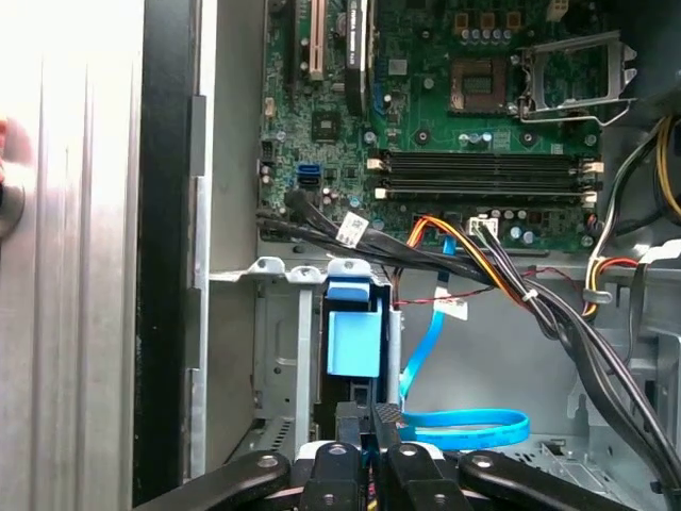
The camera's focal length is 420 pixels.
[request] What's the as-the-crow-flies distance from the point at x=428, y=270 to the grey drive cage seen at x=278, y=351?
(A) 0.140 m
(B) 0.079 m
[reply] (A)
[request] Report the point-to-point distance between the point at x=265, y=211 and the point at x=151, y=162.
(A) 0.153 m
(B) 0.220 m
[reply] (A)
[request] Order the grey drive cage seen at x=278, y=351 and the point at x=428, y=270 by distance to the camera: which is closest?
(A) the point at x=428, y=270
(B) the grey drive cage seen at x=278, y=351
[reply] (A)
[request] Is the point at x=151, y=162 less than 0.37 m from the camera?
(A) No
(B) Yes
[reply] (B)
